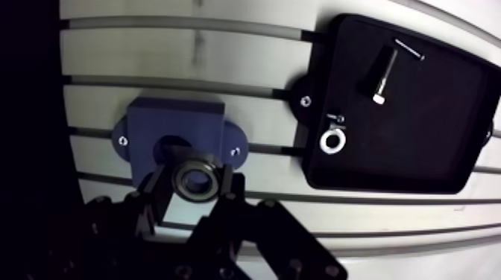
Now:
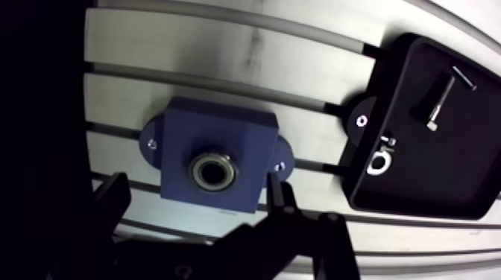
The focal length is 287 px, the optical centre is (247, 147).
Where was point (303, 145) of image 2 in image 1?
[256, 130]
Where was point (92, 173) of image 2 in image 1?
[78, 172]
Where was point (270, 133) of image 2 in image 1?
[217, 120]
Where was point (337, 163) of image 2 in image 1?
[292, 145]
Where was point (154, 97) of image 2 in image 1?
[121, 99]
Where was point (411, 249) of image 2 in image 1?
[391, 228]
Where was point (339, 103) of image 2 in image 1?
[283, 87]
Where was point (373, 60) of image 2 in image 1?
[310, 44]
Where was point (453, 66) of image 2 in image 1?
[395, 39]
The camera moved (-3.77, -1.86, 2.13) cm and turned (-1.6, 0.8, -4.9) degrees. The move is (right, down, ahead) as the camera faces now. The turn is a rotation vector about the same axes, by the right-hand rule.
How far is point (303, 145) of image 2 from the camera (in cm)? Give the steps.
In image 1: (256, 130)
Lens distortion: small
Corrected for the turn = (256, 130) rotated by (1.6, -0.8, 4.9) degrees = (254, 123)
Disparity in x = 254 − 303 = -49 px
Pixels from centre = 254 − 247 = 7 px
Depth = (focal length × move right − pixels from centre × move ahead) / disparity = (287 × (-3.77) − 7 × 2.13) / (-49) = (-1081.99 − 14.91) / (-49) = -1096.9 / (-49) = 22.4 cm
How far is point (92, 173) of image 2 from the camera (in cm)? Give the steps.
In image 1: (78, 172)
Lens distortion: too large to triangulate
Depth ≈ 23.6 cm
